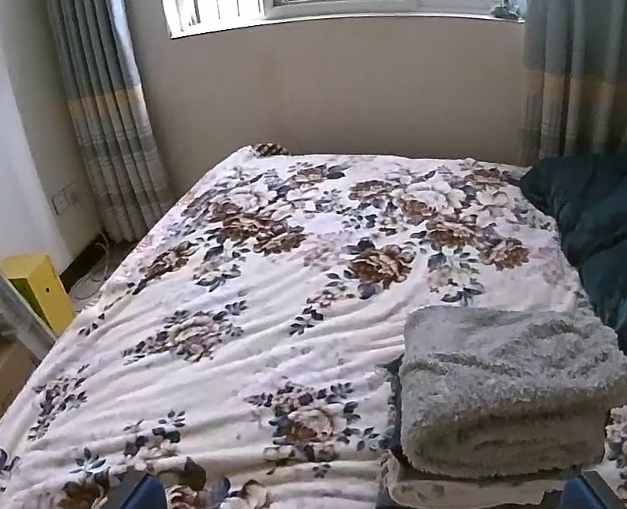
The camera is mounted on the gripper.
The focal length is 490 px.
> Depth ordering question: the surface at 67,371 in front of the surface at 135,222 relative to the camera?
yes
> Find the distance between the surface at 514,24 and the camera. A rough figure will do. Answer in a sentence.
From where the picture was taken, the surface at 514,24 is about 142 cm away.
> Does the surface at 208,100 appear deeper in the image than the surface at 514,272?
yes
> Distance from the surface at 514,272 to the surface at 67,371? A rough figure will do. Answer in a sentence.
The distance of the surface at 67,371 from the surface at 514,272 is about 104 cm.
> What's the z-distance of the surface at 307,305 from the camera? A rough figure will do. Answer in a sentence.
Measured from the camera, the surface at 307,305 is 100 cm away.
